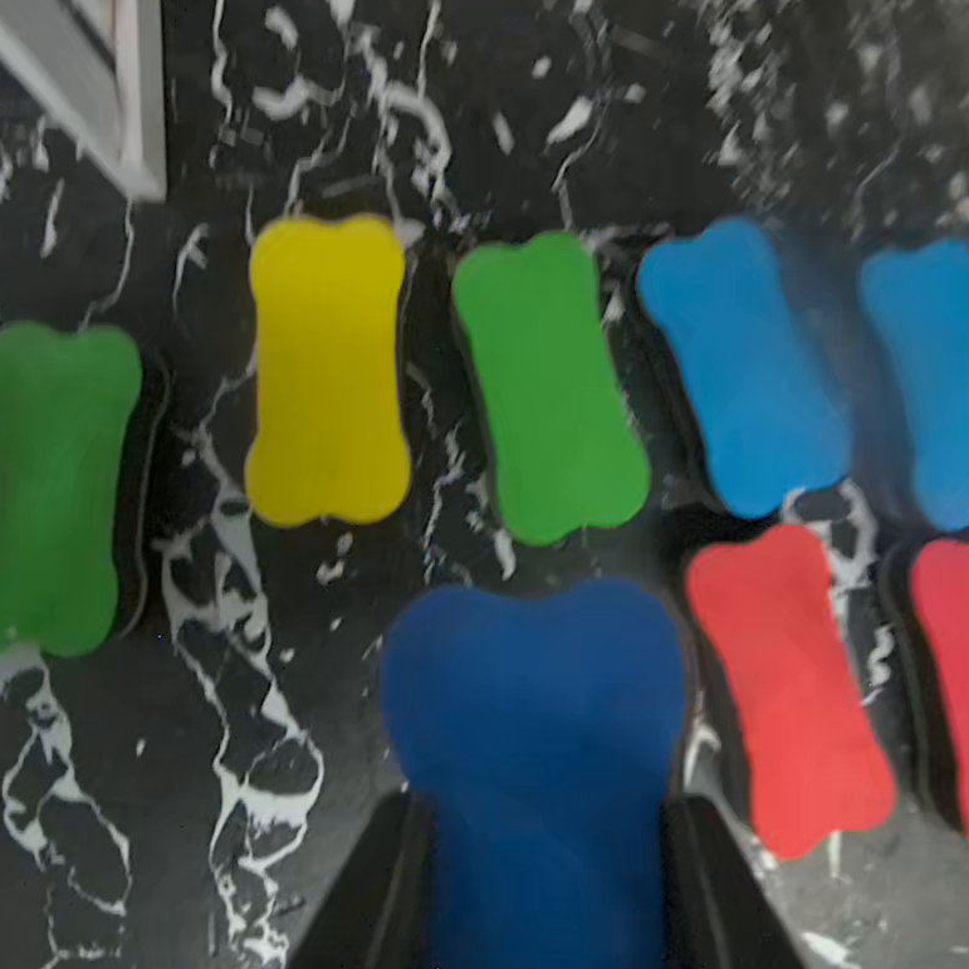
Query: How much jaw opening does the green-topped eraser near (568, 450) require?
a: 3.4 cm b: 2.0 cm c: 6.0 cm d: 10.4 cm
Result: a
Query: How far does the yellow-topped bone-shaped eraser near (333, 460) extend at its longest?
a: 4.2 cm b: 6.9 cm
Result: b
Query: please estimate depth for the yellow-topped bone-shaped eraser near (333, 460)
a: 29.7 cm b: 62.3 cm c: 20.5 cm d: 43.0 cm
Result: c
